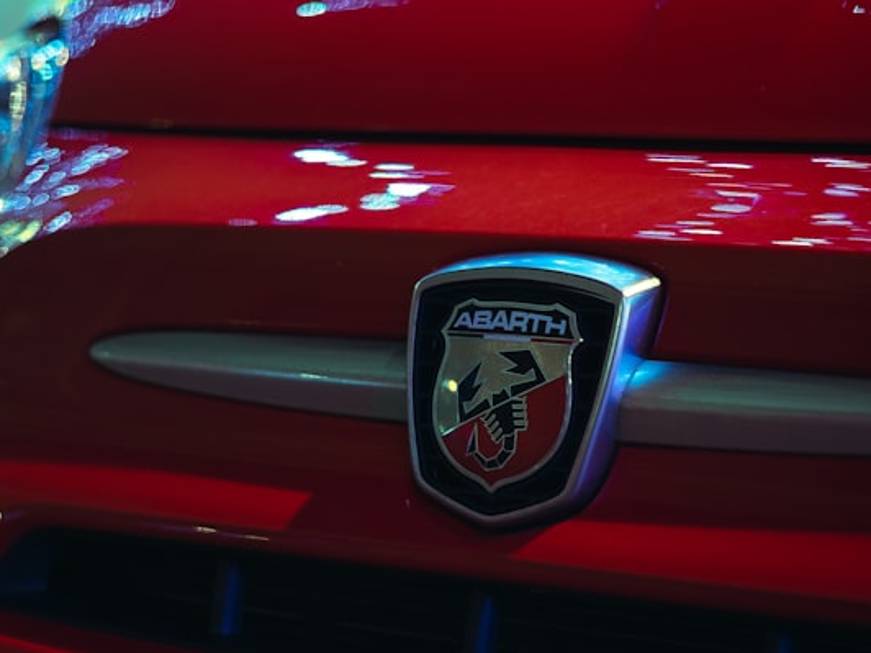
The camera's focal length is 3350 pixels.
the abarth badge physical width: 11 centimeters.
the abarth badge distance from lens: 170 centimeters.
